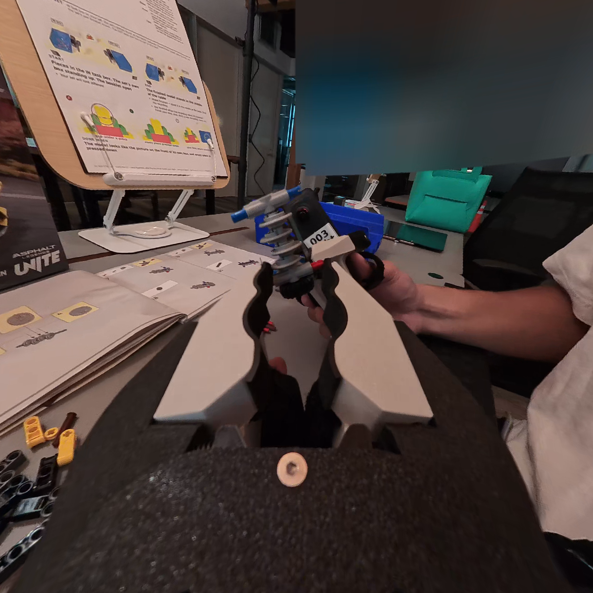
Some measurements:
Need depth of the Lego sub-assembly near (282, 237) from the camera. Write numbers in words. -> fourteen centimetres
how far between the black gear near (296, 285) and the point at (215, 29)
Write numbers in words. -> five hundred forty-one centimetres
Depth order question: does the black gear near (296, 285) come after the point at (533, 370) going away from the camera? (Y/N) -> N
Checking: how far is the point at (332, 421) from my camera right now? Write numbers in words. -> twenty-one centimetres
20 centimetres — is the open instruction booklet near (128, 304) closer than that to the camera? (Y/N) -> N
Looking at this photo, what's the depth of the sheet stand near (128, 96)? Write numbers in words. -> forty-two centimetres
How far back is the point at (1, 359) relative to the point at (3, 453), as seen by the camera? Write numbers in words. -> six centimetres
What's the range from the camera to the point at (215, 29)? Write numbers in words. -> three hundred sixty-seven centimetres
